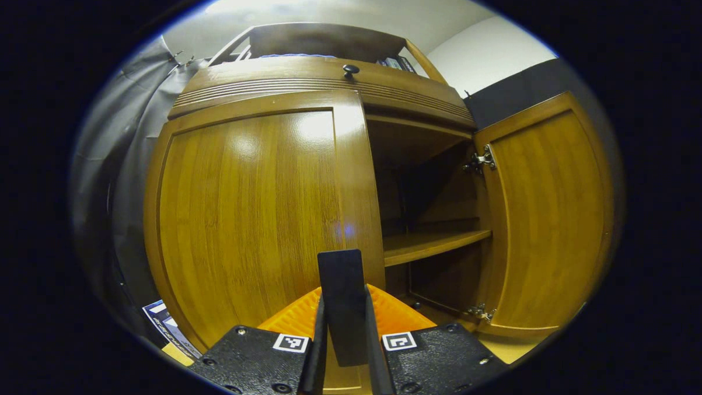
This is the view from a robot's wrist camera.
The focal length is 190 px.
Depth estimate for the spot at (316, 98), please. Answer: 16.3 centimeters.
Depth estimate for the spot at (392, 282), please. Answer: 57.7 centimeters.
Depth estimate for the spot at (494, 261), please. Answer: 26.0 centimeters.
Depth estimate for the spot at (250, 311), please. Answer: 11.3 centimeters.
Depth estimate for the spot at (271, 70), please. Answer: 19.3 centimeters.
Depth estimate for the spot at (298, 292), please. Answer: 12.6 centimeters.
